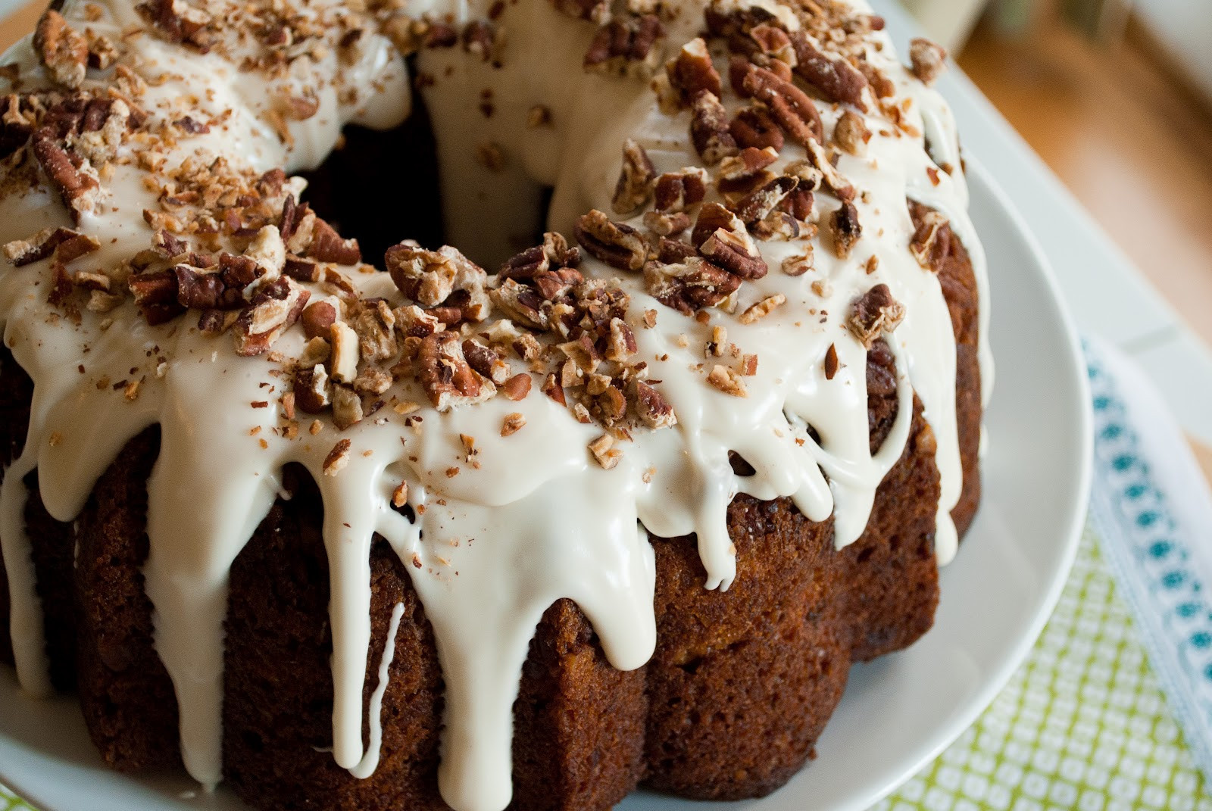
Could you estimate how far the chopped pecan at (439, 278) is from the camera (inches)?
15.1 in
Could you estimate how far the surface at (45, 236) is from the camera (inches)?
15.5 in
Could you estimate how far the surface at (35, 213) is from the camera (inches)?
15.9 in
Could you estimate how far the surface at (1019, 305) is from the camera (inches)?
19.5 in
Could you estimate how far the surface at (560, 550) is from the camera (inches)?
14.2 in
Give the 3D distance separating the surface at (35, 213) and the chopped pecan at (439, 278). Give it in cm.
8.3 cm
